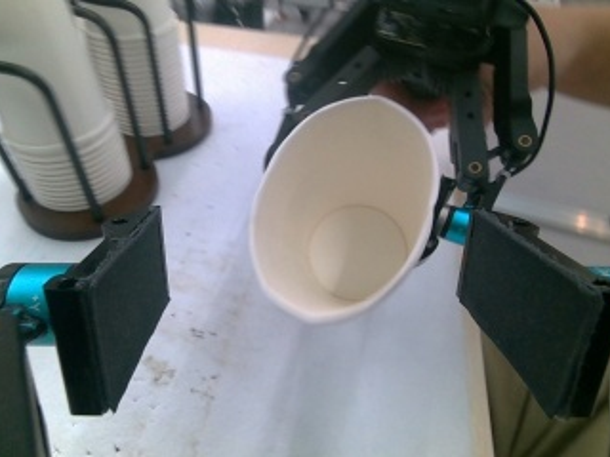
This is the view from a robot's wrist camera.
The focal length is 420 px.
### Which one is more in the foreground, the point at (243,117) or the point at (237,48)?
point at (243,117)

